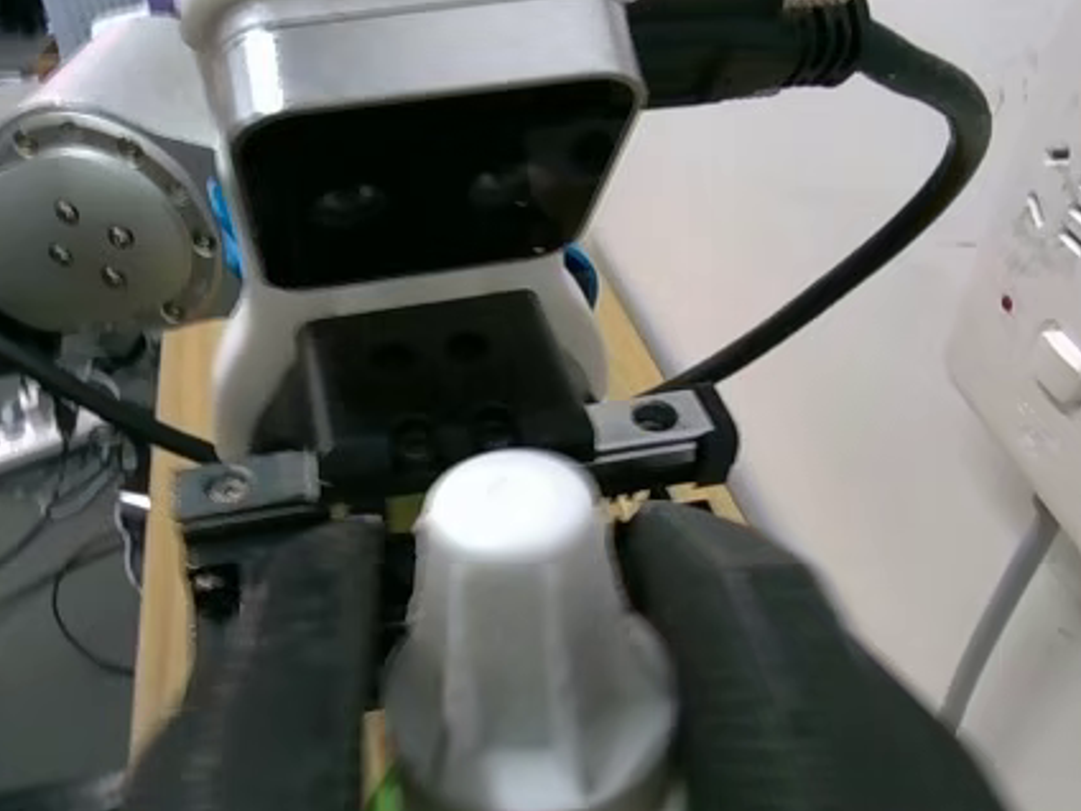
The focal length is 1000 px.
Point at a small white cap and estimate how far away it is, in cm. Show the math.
Pixel: (531, 697)
Endpoints: (387, 720), (669, 673)
Size in pixels = √((669 − 387)² + (720 − 673)²) = 286 px
Physical size ≈ 2.6 cm
Distance from the camera = focal length × physical size ÷ size in pixels = 1000 × 2.6 ÷ 286 = 9.1 cm
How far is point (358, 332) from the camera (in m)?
0.145
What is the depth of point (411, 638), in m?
0.093
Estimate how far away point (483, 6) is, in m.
0.098
